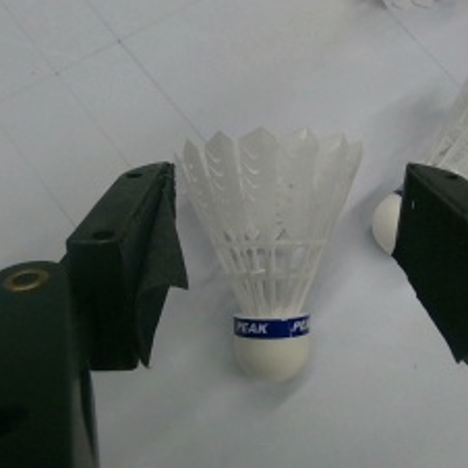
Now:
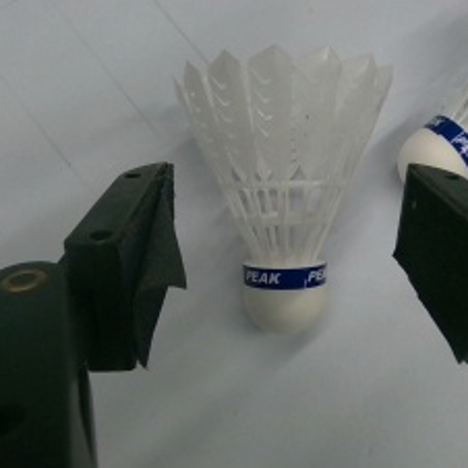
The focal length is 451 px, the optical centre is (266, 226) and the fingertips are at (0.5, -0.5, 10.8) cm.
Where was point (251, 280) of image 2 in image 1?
[241, 331]
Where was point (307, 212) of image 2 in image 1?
[291, 268]
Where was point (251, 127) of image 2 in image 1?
[241, 194]
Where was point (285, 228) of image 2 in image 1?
[272, 283]
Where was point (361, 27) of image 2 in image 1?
[336, 109]
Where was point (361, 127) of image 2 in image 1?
[337, 194]
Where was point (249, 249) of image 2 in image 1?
[239, 302]
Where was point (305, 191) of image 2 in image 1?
[289, 250]
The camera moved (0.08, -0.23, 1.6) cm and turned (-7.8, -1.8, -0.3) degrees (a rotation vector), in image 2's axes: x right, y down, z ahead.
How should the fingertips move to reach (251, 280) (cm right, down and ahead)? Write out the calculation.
Same point in image 1: (241, 331)
Lens distortion: small, but the parallax is too slight for a reliable depth
Depth by eye ≈ 13.1 cm
Right of the camera = (x - centre x) × depth / focal length = (251 - 266) × 13.1 / 451 = -0.4 cm
Down from the camera = (y - centre y) × depth / focal length = (280 - 226) × 13.1 / 451 = 1.6 cm
From the fingertips = (right, down, depth) - fingertips = (-0.4, 1.6, 13.1) - (0.5, -0.5, 10.8) = (-0.9, 2.1, 2.3) cm
Between the fingers? no
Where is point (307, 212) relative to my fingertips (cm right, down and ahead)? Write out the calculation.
Same point in image 1: (291, 268)
Lens distortion: small
With the camera's turn undone = (291, 268) rotated by (7.8, 1.8, 0.3) degrees = (305, 207)
Disparity in y = 207 - 212 = -5 px, too small to triangulate
Depth by eye ≈ 12.4 cm
Right of the camera = (x - centre x) × depth / focal length = (307 - 266) × 12.4 / 451 = 1.1 cm
Down from the camera = (y - centre y) × depth / focal length = (212 - 226) × 12.4 / 451 = -0.4 cm
From the fingertips = (right, down, depth) - fingertips = (1.1, -0.4, 12.4) - (0.5, -0.5, 10.8) = (0.6, 0.1, 1.6) cm
Between the fingers? no
